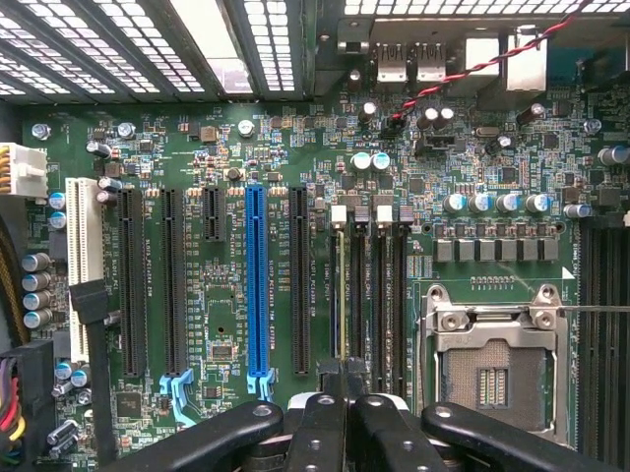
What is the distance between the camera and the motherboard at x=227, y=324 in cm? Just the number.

19.1

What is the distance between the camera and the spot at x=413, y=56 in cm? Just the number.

17.3

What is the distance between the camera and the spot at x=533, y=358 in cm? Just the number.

19.0

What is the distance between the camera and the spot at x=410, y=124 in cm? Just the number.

18.9

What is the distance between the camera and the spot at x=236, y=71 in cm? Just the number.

15.5

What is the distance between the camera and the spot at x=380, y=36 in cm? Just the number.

16.3

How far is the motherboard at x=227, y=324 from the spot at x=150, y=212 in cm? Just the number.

6.7

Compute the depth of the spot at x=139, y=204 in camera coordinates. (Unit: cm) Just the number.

18.6

